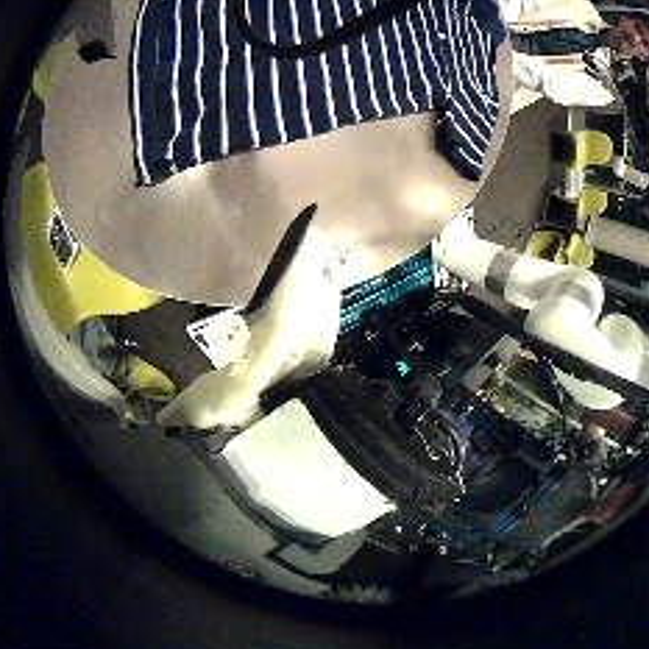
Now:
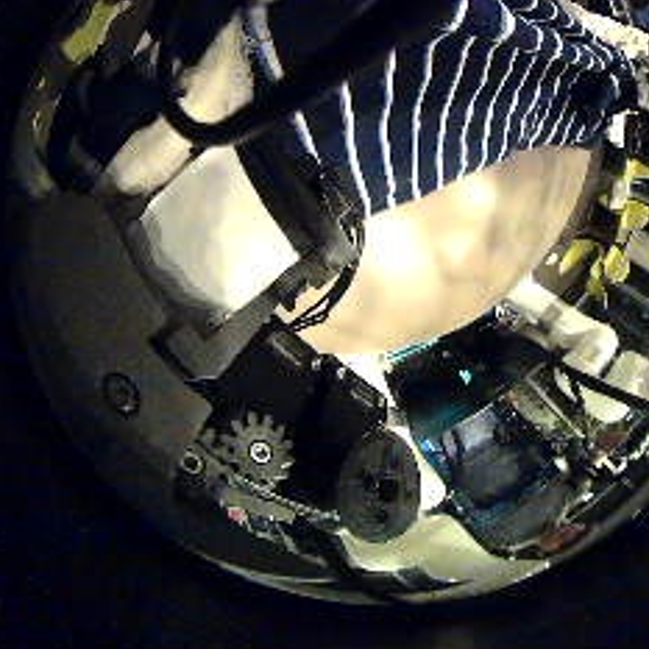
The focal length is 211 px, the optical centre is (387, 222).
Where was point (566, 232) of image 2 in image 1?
[523, 226]
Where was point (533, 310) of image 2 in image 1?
[475, 266]
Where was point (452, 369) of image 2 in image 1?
[385, 360]
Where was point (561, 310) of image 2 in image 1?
[512, 259]
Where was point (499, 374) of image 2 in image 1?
[448, 357]
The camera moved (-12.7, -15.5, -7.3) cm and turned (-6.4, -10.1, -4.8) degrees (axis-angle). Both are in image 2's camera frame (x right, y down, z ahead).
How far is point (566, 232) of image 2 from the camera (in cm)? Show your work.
Match in image 1: (523, 226)
Lens distortion: too large to triangulate
Estimated depth ≈ 196.7 cm
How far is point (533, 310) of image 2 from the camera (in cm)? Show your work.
Match in image 1: (475, 266)
Lens distortion: too large to triangulate
Estimated depth ≈ 42.5 cm
